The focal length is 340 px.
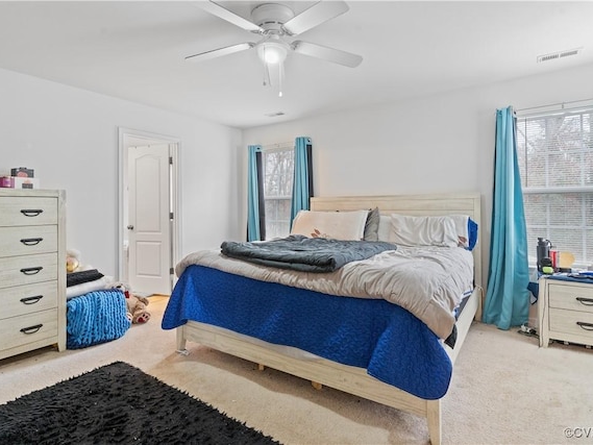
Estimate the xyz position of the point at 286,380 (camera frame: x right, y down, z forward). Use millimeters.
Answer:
(-66, 999, 2129)

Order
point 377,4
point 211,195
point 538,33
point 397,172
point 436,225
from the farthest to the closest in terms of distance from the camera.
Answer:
point 211,195 > point 397,172 > point 436,225 > point 538,33 > point 377,4

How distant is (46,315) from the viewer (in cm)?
252

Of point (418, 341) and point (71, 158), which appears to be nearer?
point (418, 341)

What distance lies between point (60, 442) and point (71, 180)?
98.2 inches

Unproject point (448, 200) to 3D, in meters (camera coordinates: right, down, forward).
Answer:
(1.53, -0.22, 3.40)

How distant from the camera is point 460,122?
3.45 m

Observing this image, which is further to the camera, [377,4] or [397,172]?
[397,172]

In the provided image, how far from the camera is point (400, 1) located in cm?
194

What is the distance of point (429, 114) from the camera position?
3.61 m

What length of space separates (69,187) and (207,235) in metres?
1.80

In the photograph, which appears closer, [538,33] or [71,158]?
[538,33]

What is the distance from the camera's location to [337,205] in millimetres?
4088

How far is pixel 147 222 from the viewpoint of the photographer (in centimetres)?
442

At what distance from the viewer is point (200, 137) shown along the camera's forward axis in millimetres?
4537

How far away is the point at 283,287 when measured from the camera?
201 cm

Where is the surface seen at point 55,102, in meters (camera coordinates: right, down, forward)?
(-2.26, -1.13, 3.16)

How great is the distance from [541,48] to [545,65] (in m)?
0.40

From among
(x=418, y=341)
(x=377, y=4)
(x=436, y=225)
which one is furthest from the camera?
(x=436, y=225)

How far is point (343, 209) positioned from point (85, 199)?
109 inches

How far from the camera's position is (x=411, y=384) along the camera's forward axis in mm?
1504

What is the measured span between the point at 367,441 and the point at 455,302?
0.80 m

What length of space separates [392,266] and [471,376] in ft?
3.33
